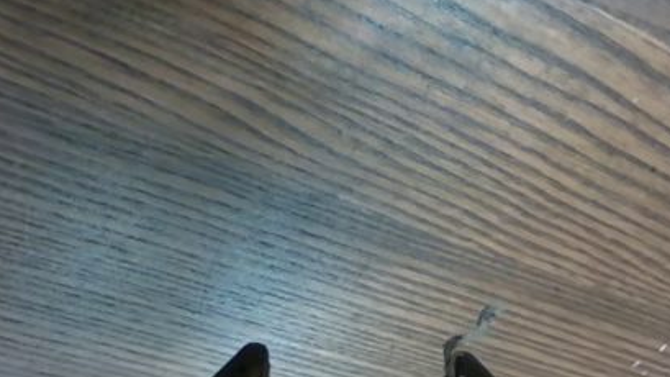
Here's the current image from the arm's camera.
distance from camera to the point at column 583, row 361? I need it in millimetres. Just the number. 182
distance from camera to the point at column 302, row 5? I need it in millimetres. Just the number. 123
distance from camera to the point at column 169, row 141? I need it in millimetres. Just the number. 135
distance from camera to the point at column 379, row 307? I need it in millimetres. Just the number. 163
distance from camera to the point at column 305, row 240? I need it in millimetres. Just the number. 151
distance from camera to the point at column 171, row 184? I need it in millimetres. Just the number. 140
